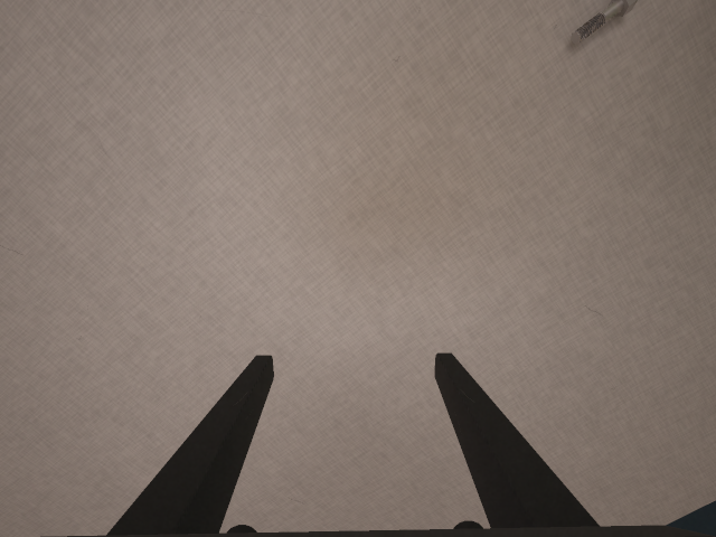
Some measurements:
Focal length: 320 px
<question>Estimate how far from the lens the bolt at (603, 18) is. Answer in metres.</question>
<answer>about 0.200 metres</answer>
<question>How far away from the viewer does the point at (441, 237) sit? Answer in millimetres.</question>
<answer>about 248 millimetres</answer>
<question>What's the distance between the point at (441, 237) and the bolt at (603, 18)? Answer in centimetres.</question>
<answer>about 16.9 centimetres</answer>
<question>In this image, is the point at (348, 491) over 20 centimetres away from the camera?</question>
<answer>yep</answer>
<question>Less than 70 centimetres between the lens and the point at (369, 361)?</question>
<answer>yep</answer>
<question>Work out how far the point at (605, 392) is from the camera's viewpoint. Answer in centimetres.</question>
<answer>about 29.0 centimetres</answer>
